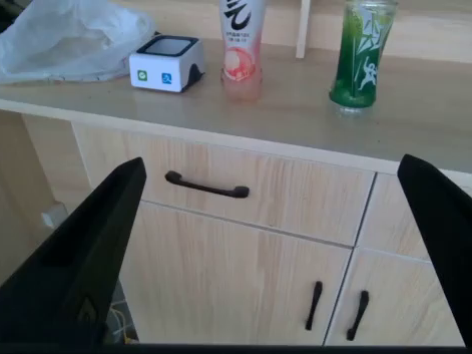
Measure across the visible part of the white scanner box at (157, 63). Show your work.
True size ≈ 13.0 cm
Edges: (129, 63), (203, 63)
Size in the image = 203 - 129 = 74 px
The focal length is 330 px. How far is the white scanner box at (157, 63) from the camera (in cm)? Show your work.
Distance = focal length * true size / size in the image = 330 * 13.0 / 74 = 58.0 cm
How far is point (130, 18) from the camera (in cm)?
75.1
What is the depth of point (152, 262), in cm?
68.2
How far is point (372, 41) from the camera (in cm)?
42.2
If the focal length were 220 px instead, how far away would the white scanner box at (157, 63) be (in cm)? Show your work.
Distance = focal length * true size / size in the image = 220 * 13.0 / 74 = 38.6 cm
